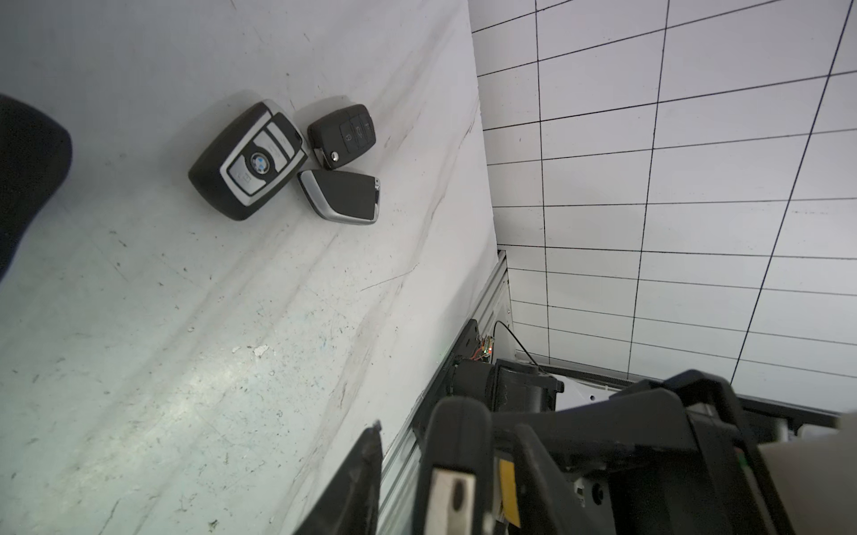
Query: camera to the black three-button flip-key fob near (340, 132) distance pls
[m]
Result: 0.228 meters
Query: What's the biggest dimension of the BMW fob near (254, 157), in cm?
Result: 6.8 centimeters
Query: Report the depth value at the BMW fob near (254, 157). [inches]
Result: 6.7 inches
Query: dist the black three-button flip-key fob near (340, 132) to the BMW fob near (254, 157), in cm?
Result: 7.4 centimeters
